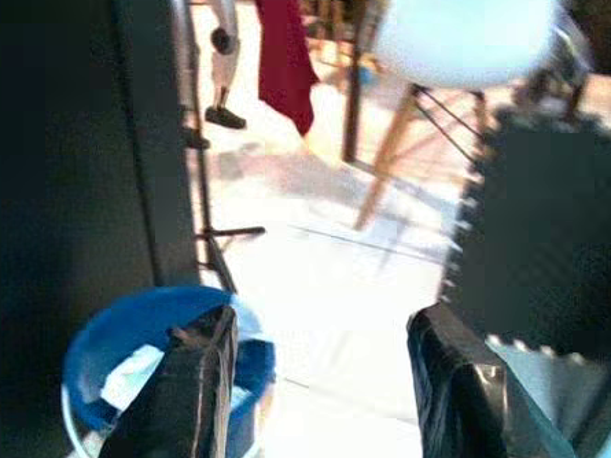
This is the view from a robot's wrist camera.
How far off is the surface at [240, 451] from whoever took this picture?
Its depth is about 69.7 centimetres.
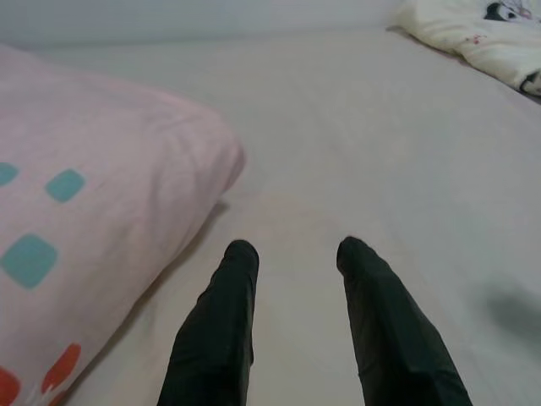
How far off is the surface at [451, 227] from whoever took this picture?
Its depth is about 37.6 centimetres.
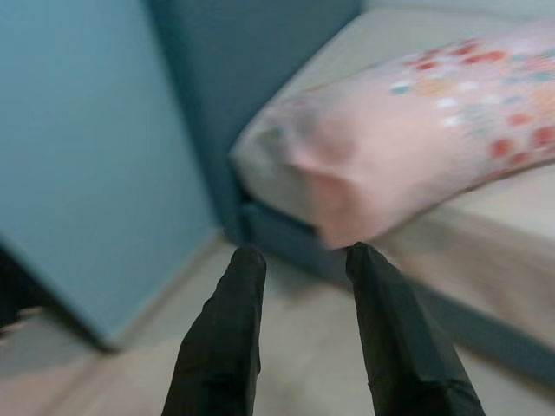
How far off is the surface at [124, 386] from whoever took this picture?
Its depth is about 86.3 centimetres.
